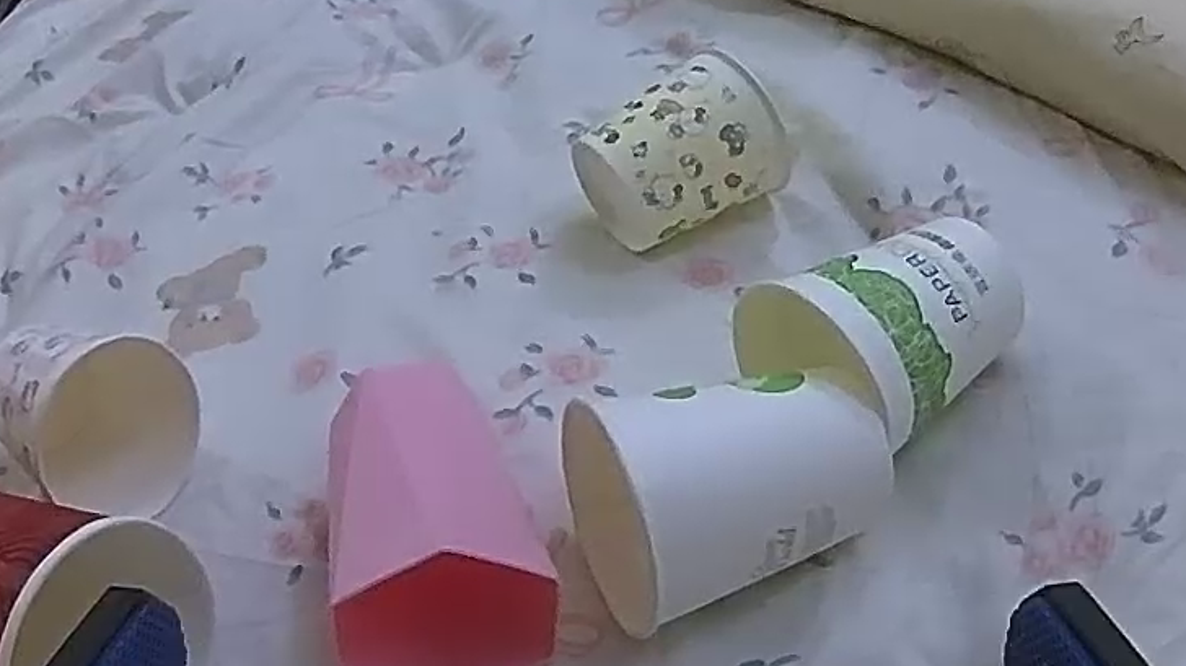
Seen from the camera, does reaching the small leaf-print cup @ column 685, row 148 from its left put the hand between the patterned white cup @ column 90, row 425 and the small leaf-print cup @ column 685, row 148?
yes

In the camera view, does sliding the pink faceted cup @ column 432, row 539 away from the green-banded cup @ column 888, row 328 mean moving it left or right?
left

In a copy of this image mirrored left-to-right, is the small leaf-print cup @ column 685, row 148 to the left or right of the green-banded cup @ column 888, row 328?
right

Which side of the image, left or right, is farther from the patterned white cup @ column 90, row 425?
right

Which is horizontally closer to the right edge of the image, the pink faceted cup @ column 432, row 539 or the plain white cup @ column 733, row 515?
the plain white cup

